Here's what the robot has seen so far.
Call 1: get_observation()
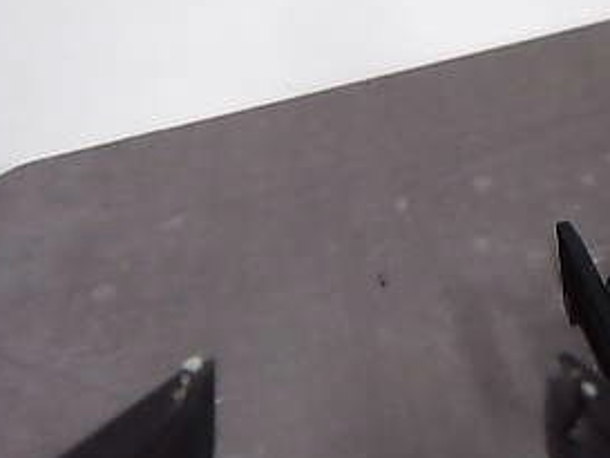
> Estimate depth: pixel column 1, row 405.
about 71.2 cm
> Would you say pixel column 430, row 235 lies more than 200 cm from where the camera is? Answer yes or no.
no
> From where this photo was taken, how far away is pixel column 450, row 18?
about 90.9 cm
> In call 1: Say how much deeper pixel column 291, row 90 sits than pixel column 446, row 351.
about 28.4 cm
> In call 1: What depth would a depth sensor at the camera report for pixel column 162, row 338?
about 72.4 cm
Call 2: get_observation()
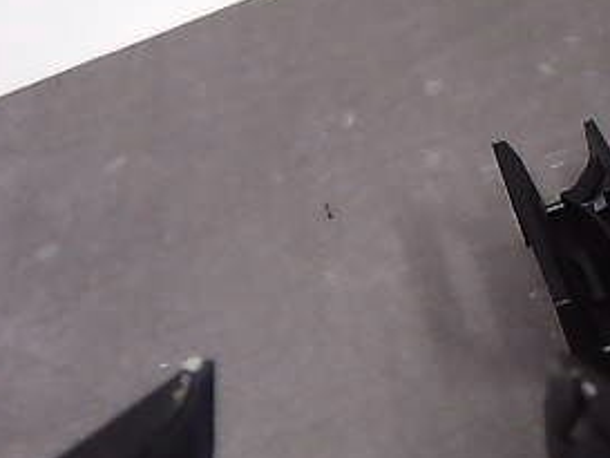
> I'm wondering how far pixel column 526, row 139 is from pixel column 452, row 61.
about 10.4 cm
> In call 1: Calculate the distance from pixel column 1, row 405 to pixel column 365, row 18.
about 44.4 cm
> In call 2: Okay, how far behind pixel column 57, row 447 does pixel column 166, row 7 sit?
about 24.6 cm
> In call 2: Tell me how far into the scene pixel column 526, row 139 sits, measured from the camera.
about 64.8 cm
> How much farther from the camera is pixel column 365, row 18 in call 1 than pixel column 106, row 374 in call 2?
25.3 cm
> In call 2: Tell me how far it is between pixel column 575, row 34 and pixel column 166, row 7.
about 35.6 cm
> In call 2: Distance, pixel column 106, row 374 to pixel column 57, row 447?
about 5.2 cm
